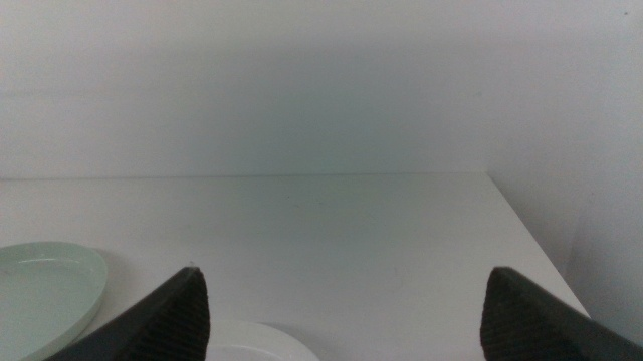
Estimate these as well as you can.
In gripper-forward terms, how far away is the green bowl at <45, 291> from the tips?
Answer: ~258 millimetres
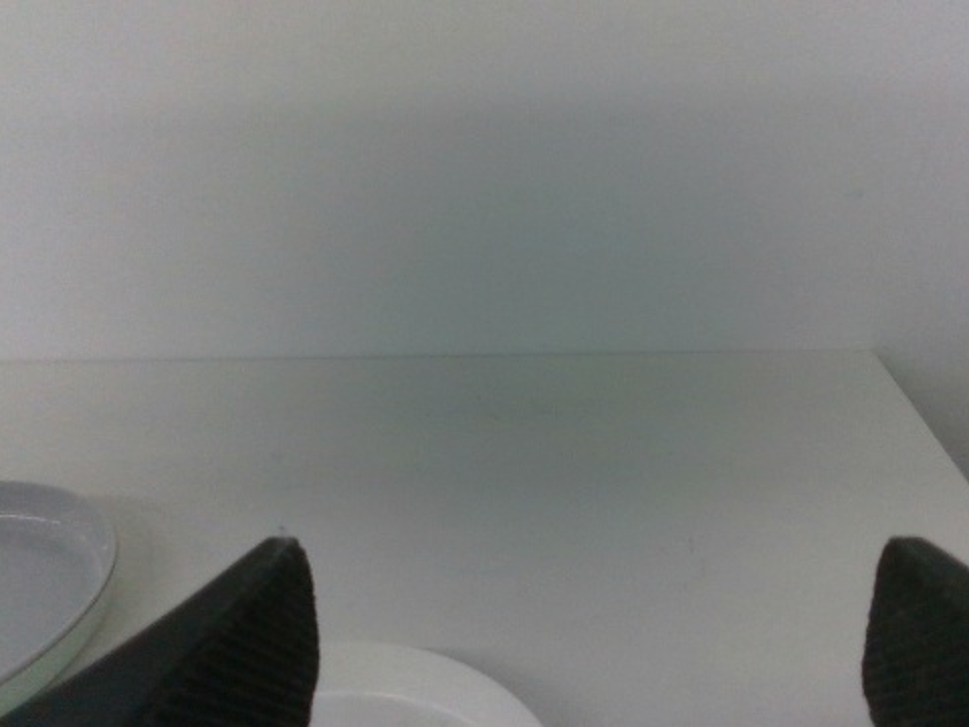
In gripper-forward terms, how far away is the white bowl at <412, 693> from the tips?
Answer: ~193 millimetres
